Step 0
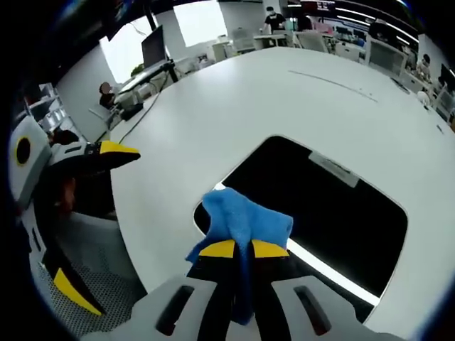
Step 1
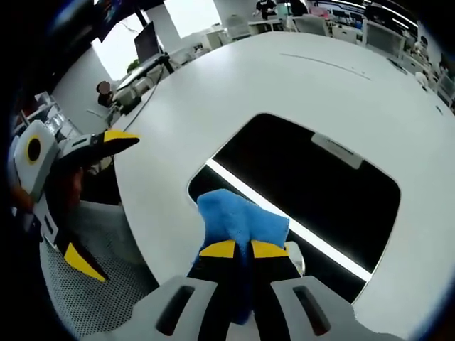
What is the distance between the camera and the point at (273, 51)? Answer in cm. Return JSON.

{"value_cm": 38.3}

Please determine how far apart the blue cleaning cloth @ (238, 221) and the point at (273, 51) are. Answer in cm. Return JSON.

{"value_cm": 55.3}

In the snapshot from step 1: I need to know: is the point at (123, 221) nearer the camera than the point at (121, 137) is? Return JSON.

{"value": false}

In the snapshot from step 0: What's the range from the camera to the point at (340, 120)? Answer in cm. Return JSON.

{"value_cm": 20.3}

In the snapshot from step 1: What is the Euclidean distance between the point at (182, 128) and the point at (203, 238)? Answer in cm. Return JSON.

{"value_cm": 19.8}

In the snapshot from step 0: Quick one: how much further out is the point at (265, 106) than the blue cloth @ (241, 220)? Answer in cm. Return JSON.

{"value_cm": 14.2}

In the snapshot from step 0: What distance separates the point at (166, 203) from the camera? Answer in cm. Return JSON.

{"value_cm": 18.2}

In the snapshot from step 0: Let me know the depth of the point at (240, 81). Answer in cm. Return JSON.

{"value_cm": 37.1}

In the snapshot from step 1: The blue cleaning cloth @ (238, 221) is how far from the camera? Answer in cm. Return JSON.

{"value_cm": 12.0}

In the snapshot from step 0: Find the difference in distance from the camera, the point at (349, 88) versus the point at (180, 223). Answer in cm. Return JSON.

{"value_cm": 10.9}

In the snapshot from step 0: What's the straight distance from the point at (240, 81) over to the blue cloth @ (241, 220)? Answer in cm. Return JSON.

{"value_cm": 39.2}

